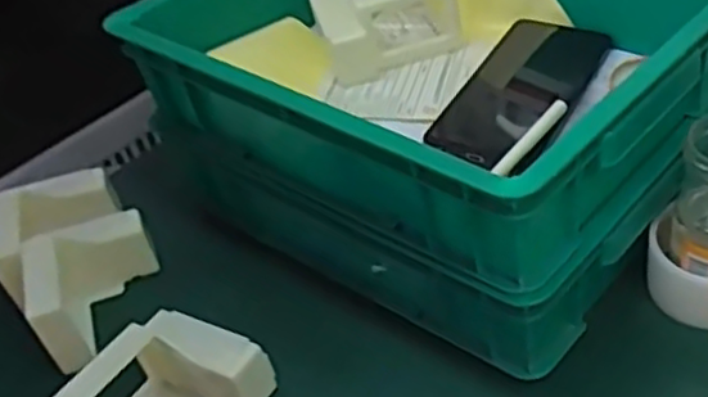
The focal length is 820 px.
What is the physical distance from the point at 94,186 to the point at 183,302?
10.4cm

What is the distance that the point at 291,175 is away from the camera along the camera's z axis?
0.563 m

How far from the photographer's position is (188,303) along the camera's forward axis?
0.630m

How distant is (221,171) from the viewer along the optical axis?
1.950 feet

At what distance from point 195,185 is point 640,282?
0.323 metres

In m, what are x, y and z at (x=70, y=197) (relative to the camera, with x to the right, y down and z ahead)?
(-0.191, 0.001, 0.633)

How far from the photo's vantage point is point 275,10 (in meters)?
0.661

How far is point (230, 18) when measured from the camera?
2.086ft

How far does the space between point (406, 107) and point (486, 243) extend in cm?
19.2

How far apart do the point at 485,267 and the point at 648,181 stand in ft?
0.415

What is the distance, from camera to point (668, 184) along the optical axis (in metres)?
0.488

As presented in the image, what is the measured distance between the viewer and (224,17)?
63.2cm

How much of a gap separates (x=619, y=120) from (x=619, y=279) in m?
0.136

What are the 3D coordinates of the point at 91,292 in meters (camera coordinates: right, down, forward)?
(-0.171, 0.065, 0.605)

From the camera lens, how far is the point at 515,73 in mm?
675

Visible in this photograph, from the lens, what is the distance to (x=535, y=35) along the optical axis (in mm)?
654

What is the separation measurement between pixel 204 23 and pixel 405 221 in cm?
23.7

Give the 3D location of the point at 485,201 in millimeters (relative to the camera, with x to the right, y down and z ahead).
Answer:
(65, 1, 400)
